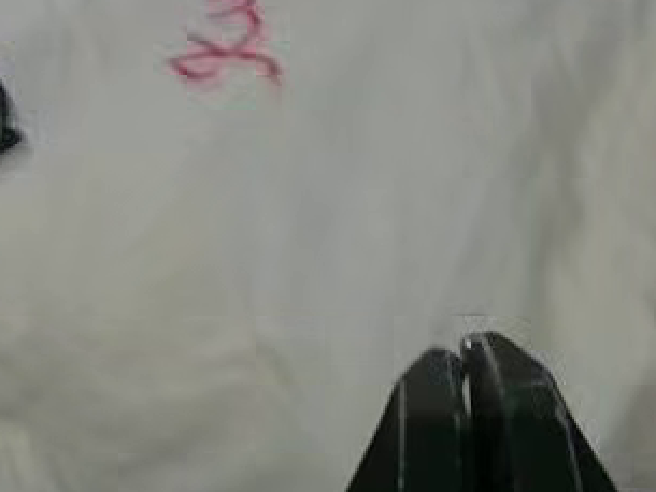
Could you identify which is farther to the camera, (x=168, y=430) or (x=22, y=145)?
(x=22, y=145)

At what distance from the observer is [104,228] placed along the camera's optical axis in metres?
0.338

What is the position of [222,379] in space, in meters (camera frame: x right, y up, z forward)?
(-0.036, -0.048, 0.315)

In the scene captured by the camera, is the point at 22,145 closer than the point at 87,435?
No

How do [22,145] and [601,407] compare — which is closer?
[601,407]

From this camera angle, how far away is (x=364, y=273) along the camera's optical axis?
32.3 cm

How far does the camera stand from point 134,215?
0.339 metres

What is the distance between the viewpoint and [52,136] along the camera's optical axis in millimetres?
353

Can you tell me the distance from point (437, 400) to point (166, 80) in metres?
0.299

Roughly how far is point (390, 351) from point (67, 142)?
149 millimetres

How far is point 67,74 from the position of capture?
36.6 centimetres

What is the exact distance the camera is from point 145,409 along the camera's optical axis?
31.8cm

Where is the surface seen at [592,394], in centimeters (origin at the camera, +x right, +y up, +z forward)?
(9.6, -5.4, 31.3)

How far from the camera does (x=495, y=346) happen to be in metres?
0.098

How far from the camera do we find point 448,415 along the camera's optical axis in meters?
0.086

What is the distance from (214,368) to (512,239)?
0.395 ft

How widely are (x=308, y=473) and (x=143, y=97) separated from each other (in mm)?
163

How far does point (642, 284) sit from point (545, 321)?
0.043m

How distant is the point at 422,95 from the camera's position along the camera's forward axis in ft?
1.172

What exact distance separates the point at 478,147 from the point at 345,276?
76mm

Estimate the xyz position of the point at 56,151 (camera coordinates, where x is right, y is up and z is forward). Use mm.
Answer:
(-103, 36, 351)
